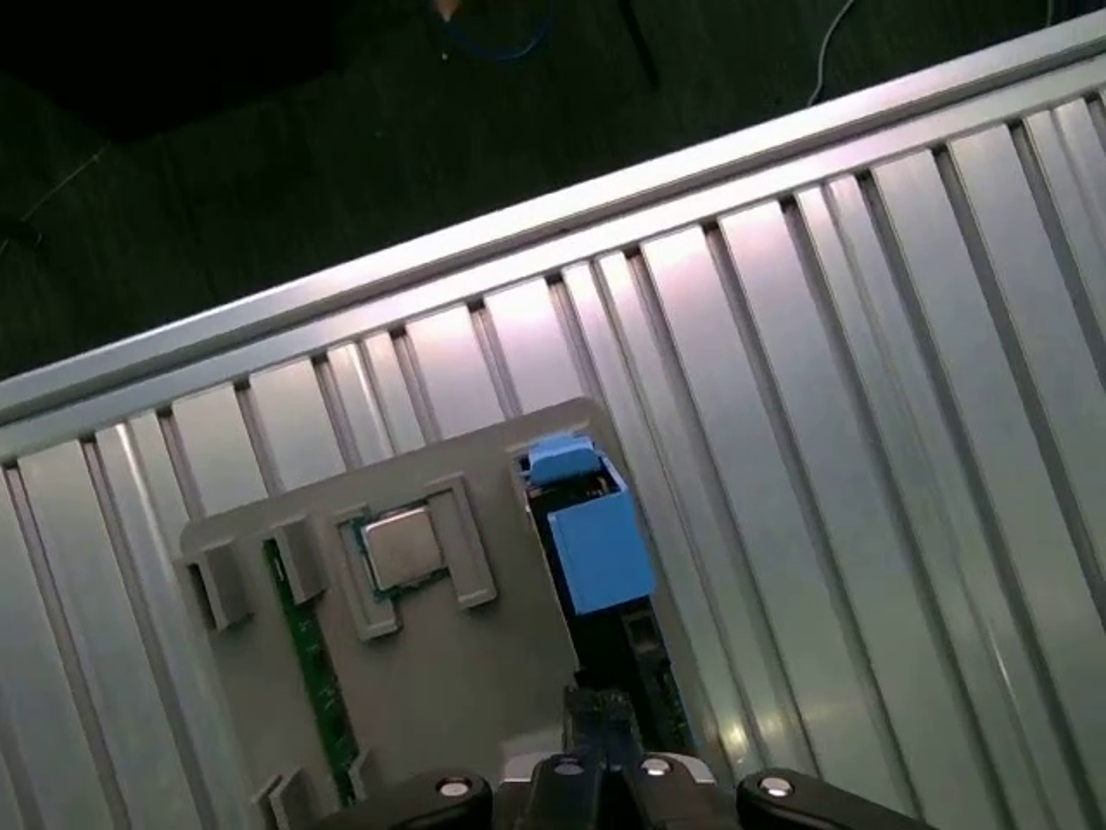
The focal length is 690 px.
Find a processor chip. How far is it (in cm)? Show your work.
Pixel: (401, 545)
Opposite edges: (391, 513), (414, 586)
Apparent size = √((414 - 391)² + (586 - 513)²) = 77 px
True size ≈ 3.4 cm
Distance from the camera = focal length × true size / apparent size = 690 × 3.4 / 77 = 30.5 cm
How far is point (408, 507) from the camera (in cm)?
31.2
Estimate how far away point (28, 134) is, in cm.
114.2
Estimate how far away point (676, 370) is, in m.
0.328
